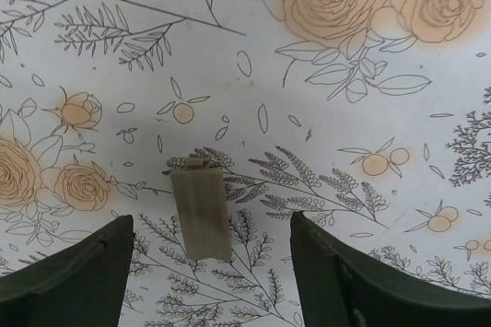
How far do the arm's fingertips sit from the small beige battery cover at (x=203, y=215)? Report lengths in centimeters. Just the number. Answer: 2.4
